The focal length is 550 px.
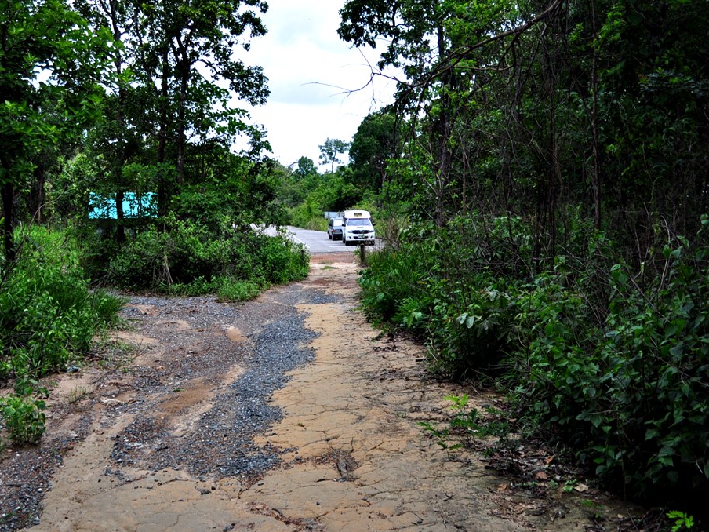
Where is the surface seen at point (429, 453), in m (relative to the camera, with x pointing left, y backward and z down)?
(-0.56, -4.28, 1.42)

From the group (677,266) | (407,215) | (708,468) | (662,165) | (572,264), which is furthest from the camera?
(407,215)

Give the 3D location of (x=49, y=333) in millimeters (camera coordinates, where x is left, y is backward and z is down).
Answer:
(3503, -6121, 769)

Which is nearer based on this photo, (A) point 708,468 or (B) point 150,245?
(A) point 708,468

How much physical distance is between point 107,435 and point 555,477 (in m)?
3.64

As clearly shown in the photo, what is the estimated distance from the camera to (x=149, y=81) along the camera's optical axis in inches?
584

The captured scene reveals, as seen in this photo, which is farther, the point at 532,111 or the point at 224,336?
the point at 224,336

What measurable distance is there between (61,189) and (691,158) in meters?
17.2

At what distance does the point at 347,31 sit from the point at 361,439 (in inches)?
536

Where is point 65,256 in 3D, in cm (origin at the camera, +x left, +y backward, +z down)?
(439, -810, -15)

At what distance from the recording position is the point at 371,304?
9.82m

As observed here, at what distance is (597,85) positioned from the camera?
5266mm

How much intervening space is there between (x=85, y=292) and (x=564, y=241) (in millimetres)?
6325

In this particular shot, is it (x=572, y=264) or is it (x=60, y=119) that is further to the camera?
(x=60, y=119)

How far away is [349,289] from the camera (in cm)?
1444

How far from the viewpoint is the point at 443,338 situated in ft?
20.9

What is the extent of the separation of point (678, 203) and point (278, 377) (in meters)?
4.45

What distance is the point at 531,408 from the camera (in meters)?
4.62

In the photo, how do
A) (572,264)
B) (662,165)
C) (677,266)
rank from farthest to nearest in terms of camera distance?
(572,264), (662,165), (677,266)

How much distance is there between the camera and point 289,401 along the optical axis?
18.8 ft

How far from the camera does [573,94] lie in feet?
18.4

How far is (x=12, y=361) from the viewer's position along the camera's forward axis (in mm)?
5615

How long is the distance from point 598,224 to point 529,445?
1.92 metres
